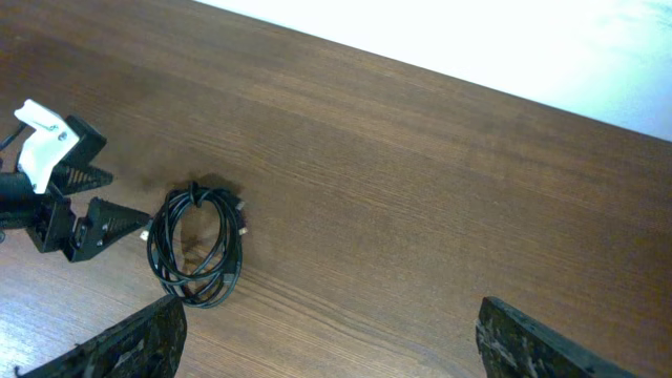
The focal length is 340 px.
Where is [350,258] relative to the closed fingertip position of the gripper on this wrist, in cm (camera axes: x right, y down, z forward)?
(2.4, 6.1, 37.0)

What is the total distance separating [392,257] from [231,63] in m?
0.40

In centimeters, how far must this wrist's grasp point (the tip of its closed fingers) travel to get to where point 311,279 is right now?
37.3

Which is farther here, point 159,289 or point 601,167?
point 601,167

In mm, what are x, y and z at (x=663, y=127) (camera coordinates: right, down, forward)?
(479, -88, 491)

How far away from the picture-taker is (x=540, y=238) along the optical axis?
1.546 feet

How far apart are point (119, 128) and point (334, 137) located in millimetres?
333

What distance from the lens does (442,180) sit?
49.7 cm

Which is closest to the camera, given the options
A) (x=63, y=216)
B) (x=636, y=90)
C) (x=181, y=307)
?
(x=181, y=307)

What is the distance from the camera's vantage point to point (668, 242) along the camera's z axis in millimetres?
469

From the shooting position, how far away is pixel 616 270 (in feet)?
1.50

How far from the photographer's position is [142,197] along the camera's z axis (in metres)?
0.49

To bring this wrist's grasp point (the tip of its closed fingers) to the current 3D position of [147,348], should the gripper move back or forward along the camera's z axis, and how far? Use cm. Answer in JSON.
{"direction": "back", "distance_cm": 1.9}

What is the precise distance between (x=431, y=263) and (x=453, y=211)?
8.1 centimetres

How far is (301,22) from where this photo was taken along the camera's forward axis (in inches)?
21.70

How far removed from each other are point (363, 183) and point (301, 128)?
127mm

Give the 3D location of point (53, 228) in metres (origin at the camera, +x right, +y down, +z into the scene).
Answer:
(-0.279, 0.040, 0.337)

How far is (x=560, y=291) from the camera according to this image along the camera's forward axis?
45.1cm

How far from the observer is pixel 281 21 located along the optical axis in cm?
56.6

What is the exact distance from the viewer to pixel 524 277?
17.94 inches

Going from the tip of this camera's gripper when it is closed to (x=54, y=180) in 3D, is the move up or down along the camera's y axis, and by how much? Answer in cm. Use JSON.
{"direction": "up", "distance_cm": 4.3}

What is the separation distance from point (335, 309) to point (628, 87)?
19.14 inches

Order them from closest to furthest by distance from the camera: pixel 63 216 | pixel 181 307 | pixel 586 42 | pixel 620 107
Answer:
pixel 181 307 → pixel 63 216 → pixel 586 42 → pixel 620 107

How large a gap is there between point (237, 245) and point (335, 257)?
0.432 ft

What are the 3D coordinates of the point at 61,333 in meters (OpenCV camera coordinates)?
(-0.352, 0.189, 0.438)

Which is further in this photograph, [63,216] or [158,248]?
[158,248]

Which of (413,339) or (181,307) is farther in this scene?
(413,339)
